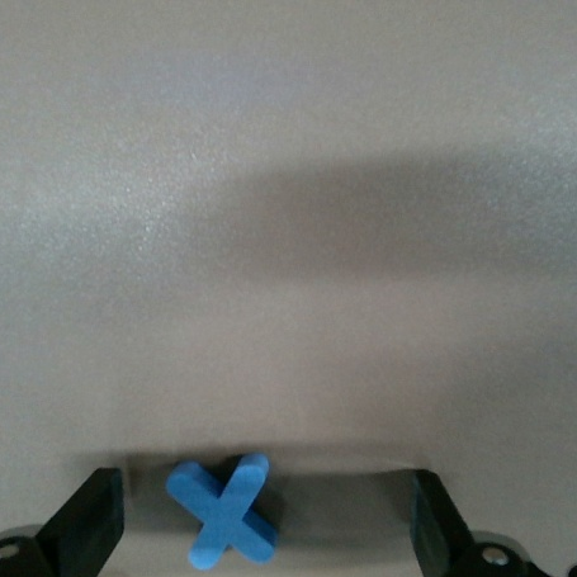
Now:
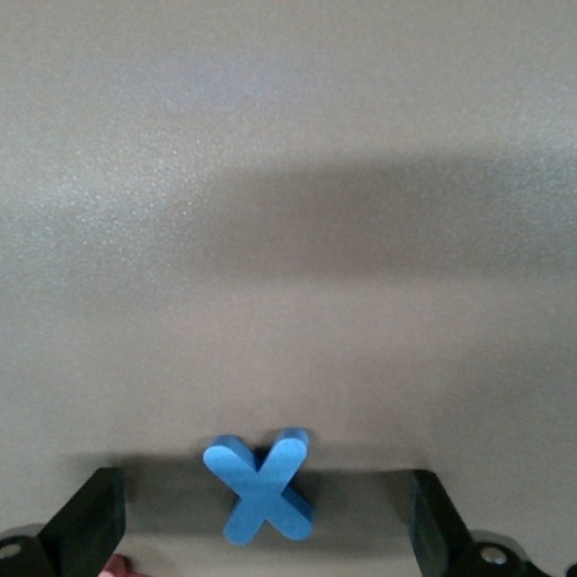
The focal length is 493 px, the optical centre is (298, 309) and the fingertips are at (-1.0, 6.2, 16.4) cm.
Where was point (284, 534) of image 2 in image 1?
[248, 558]
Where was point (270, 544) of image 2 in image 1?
[236, 566]
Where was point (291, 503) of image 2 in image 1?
[253, 527]
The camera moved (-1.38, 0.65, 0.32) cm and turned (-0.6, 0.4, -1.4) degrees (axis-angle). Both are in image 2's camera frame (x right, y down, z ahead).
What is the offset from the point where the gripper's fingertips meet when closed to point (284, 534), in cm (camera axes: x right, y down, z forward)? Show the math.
Same point in image 1: (248, 558)
Lens distortion: small
Corrected for the turn = (248, 558) rotated by (0.6, -0.4, 1.4) degrees = (239, 550)
Disparity in x = 239 − 284 = -45 px
Pixels from centre = 239 − 298 = -59 px
Depth = (focal length × move right − pixels from centre × move ahead) ÷ disparity = (493 × (-1.38) − (-59) × 0.32) ÷ (-45) = (-680.34 − (-18.88)) ÷ (-45) = -661.46 ÷ (-45) = 14.7 cm
Right of the camera = (x − centre x) × depth ÷ focal length = (284 − 298) × 14.7 ÷ 493 = -0.4 cm
Down from the camera = (y − centre y) × depth ÷ focal length = (534 − 309) × 14.7 ÷ 493 = 6.7 cm
From the fingertips = (right, down, depth) − fingertips = (-0.4, 6.7, 14.7) − (-1.0, 6.2, 16.4) = (0.6, 0.5, -1.7) cm
If I closed now, would that point be between the fingertips? yes
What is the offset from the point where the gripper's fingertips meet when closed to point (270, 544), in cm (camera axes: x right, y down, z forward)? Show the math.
Same point in image 1: (236, 566)
Lens distortion: small
Corrected for the turn = (236, 566) rotated by (0.6, -0.4, 1.4) degrees = (227, 558)
Disparity in x = 227 − 270 = -43 px
Pixels from centre = 227 − 298 = -71 px
Depth = (focal length × move right − pixels from centre × move ahead) ÷ disparity = (493 × (-1.38) − (-71) × 0.32) ÷ (-43) = (-680.34 − (-22.72)) ÷ (-43) = -657.62 ÷ (-43) = 15.3 cm
Right of the camera = (x − centre x) × depth ÷ focal length = (270 − 298) × 15.3 ÷ 493 = -0.9 cm
Down from the camera = (y − centre y) × depth ÷ focal length = (544 − 309) × 15.3 ÷ 493 = 7.3 cm
From the fingertips = (right, down, depth) − fingertips = (-0.9, 7.3, 15.3) − (-1.0, 6.2, 16.4) = (0.1, 1.1, -1.1) cm
If I closed now, would that point be between the fingertips? maybe
